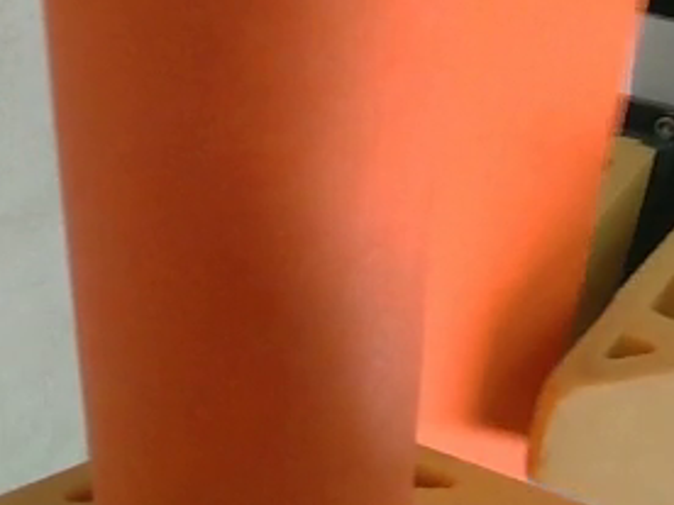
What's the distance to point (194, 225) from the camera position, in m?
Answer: 0.042 metres.
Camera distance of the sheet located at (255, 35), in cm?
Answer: 3.9 centimetres.
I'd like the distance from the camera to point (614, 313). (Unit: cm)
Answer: 13.8 centimetres.
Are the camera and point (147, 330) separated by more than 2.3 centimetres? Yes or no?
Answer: Yes.
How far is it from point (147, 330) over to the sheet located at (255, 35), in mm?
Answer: 15 millimetres.
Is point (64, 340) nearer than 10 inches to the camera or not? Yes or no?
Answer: No.
